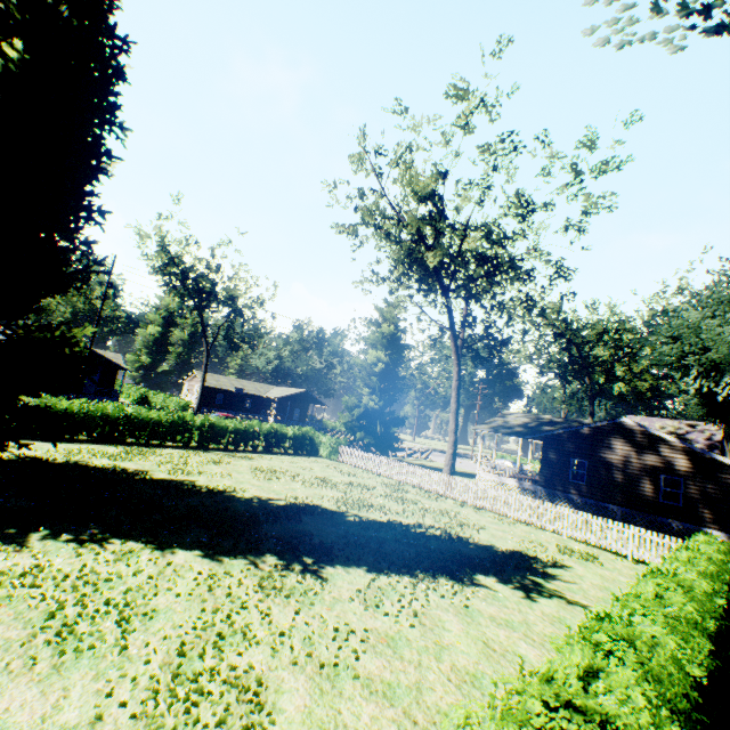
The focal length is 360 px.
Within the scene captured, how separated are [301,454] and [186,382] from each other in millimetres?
43584

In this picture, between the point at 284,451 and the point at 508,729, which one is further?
the point at 284,451

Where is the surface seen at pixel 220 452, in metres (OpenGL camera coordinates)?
(-9.70, -5.86, -24.53)

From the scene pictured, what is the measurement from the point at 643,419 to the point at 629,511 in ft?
149

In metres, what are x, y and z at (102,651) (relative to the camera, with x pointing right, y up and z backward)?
(-3.86, -4.21, -5.36)

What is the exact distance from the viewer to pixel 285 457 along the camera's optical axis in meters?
26.9

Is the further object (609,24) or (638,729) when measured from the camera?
(609,24)

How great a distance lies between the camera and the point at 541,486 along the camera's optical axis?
88.1 ft

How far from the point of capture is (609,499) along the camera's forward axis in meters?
23.7

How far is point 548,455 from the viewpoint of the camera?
2695 centimetres

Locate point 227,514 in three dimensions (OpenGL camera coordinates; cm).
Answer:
(-458, -500, -1217)

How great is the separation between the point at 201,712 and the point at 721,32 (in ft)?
46.3

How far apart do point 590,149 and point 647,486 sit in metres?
19.7

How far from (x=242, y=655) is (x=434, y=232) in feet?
72.4

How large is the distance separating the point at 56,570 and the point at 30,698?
3.46 m

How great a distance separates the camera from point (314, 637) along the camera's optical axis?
6547 millimetres

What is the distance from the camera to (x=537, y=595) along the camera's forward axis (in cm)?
999

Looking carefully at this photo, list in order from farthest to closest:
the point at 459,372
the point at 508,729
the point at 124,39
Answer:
the point at 459,372 > the point at 124,39 > the point at 508,729

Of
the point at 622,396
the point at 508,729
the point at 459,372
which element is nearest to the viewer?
the point at 508,729

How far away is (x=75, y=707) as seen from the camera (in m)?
4.41

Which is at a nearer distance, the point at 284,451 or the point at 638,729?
the point at 638,729

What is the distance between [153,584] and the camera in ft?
24.1

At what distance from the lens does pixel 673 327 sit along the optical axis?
26.5m
